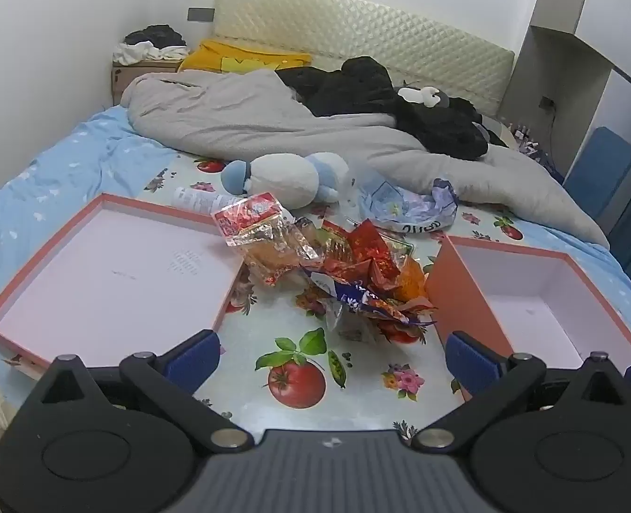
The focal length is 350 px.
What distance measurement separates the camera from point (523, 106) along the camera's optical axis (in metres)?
1.864

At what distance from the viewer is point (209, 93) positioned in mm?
1025

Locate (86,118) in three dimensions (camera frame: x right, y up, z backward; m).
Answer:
(-1.198, 0.706, -1.435)

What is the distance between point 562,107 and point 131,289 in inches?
97.08

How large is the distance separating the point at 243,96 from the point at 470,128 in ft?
2.493

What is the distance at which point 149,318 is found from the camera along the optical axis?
1.394 ft

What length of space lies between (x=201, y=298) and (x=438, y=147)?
81.5 cm

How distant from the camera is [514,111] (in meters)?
1.893

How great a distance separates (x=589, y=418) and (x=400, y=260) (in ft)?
1.725

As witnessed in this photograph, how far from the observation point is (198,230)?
0.590 metres

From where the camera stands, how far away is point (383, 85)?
110.8 cm

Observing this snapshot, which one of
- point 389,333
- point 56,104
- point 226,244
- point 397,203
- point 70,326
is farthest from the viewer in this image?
point 56,104

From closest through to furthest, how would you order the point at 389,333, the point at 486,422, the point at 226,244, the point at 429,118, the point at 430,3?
the point at 486,422 → the point at 389,333 → the point at 226,244 → the point at 429,118 → the point at 430,3

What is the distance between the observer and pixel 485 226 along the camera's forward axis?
825 millimetres

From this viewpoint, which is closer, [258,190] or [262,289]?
[262,289]

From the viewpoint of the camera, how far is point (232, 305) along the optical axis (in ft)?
1.582

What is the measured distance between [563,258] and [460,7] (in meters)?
1.865

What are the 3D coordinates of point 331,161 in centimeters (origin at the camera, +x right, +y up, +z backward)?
(3.2, 19.4, -69.6)

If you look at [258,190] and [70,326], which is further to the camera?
[258,190]

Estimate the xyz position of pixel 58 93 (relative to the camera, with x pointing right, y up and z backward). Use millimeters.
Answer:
(-1178, 729, -1140)

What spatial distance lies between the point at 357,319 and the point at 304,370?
0.096m

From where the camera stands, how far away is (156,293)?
46.4cm

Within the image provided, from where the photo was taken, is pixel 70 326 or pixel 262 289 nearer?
pixel 70 326
